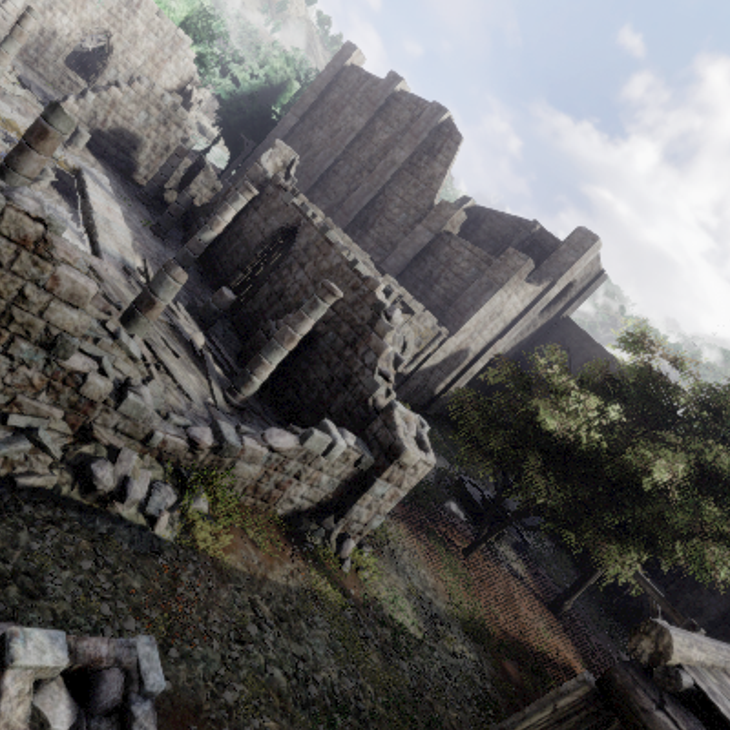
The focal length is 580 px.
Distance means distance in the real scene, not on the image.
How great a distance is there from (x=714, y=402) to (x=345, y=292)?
45.1 ft

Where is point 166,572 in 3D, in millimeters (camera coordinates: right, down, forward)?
(-3274, 3374, 9477)

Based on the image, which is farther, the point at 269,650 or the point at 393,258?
the point at 393,258

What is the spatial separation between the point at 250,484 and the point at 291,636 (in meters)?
3.19

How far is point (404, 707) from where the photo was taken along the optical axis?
450 inches

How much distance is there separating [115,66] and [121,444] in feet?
97.2

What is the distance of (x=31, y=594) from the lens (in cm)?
739

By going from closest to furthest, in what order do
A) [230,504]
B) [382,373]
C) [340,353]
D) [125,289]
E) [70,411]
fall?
[70,411] → [230,504] → [125,289] → [382,373] → [340,353]

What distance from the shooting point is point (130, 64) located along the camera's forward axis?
104 feet

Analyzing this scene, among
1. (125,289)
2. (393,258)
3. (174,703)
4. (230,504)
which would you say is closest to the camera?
(174,703)

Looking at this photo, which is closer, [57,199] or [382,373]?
[382,373]

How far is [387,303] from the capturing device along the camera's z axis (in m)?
17.2

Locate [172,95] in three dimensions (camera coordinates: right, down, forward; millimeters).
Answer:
(-8768, -12233, 25357)

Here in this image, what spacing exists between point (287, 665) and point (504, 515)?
19090 millimetres

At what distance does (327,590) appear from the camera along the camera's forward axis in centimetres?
1248

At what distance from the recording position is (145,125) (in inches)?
989

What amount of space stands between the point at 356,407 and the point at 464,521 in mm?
10858

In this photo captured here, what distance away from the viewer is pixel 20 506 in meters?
8.27

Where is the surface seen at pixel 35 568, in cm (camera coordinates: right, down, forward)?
(-449, 275, 770)

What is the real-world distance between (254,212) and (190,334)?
29.8 ft

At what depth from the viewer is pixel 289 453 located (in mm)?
12451

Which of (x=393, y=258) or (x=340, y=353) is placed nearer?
(x=340, y=353)

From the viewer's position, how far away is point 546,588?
2526 centimetres
